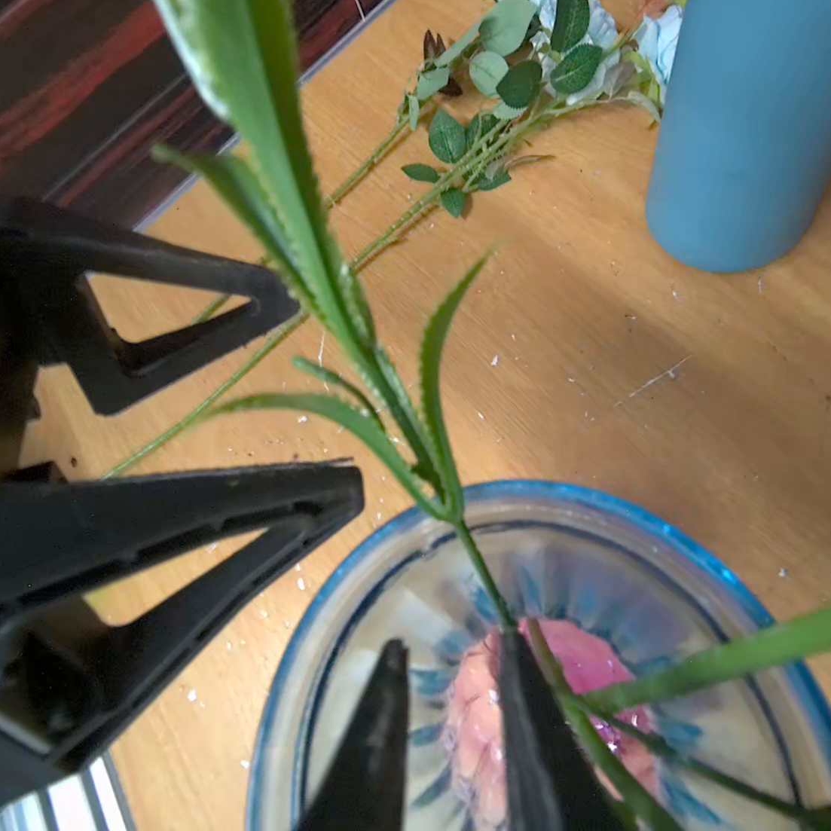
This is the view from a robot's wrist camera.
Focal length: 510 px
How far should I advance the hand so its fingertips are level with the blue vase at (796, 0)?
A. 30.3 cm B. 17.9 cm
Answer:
B
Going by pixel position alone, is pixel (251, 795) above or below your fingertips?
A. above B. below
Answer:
B
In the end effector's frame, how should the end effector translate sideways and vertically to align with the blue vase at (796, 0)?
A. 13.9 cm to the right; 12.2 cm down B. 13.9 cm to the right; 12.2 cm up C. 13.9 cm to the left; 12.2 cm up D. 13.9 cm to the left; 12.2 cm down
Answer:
B
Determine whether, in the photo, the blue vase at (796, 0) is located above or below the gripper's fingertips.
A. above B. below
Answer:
A
